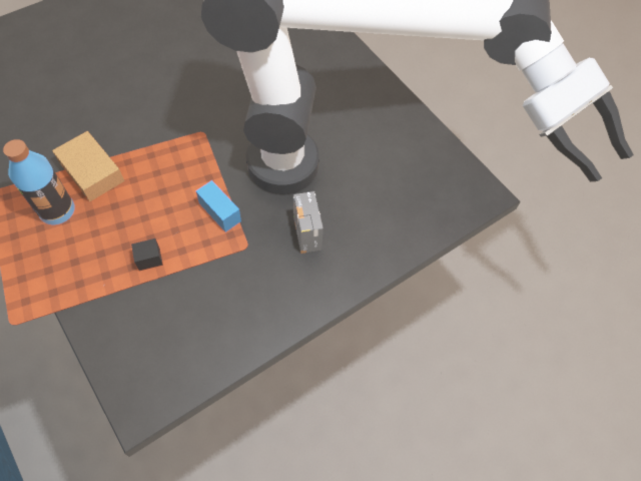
[request] Quick check: how far is the bottle seen at x=38, y=183 from the box seen at x=307, y=221? (Unit: cm) Digits only.
[reply] 40.0
[request] Estimate the camera's range to the block seen at x=218, y=205. (Unit: cm) Digits only.
[reply] 93.8
[request] How far does the bottle seen at x=38, y=183 lie from the point of view of this shot? (Unit: cm) Digits only.
[reply] 86.4
[request] Say the depth of the box seen at x=307, y=221. (Unit: cm) Digits only.
[reply] 89.3
[request] Quick one: depth of pixel x=535, y=80? (Unit: cm) Digits only.
[reply] 88.4
[request] Estimate depth: pixel x=534, y=428. (Unit: cm) Digits only.
[reply] 153.3
[request] Camera-to-pixel x=602, y=305 range? (Unit: cm) Digits only.
[reply] 170.9
[request] Compute the depth of pixel x=259, y=135 in camera coordinates. (Unit: cm) Digits only.
[reply] 88.4
